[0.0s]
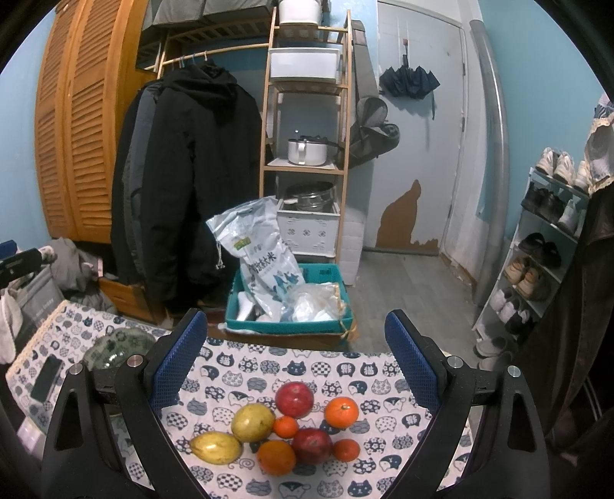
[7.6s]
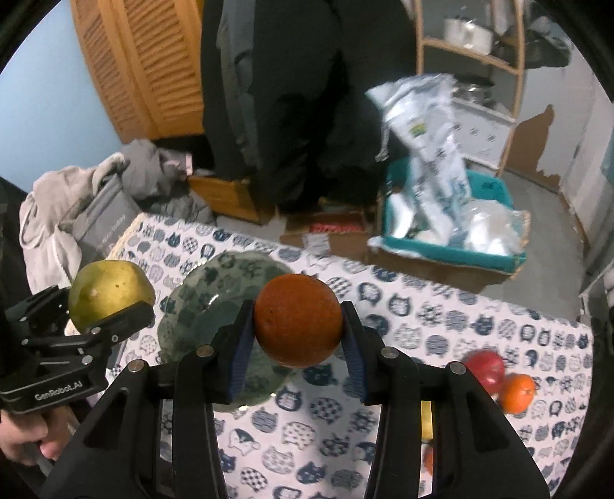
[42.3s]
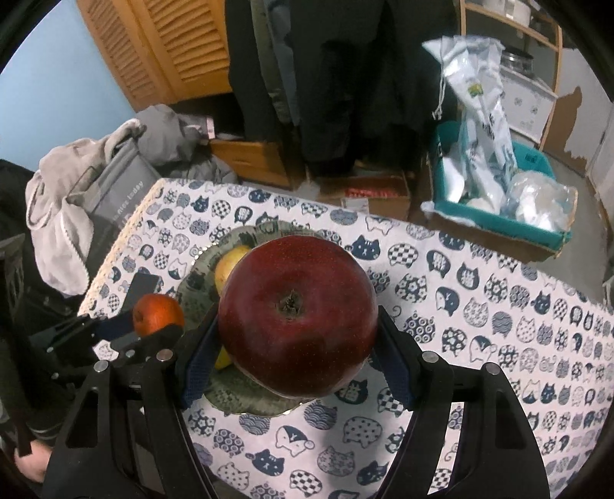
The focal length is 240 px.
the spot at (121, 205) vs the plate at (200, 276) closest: The plate at (200, 276)
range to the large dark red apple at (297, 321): 80 millimeters
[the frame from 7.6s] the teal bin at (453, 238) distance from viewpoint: 422 millimeters
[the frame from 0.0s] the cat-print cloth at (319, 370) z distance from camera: 446 millimeters
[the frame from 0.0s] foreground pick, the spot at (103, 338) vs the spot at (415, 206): The spot at (103, 338)
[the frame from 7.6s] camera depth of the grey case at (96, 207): 445 millimeters
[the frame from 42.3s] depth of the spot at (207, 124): 796 millimeters
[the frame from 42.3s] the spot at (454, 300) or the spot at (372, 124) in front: The spot at (454, 300)
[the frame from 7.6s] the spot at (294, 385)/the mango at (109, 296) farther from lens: The spot at (294, 385)
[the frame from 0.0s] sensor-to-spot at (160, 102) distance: 518 millimeters
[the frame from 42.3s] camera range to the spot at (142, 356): 116 millimeters
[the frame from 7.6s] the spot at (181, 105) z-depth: 594 millimeters
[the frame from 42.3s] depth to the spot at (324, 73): 321 millimeters
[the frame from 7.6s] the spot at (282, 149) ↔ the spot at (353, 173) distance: 186 millimeters
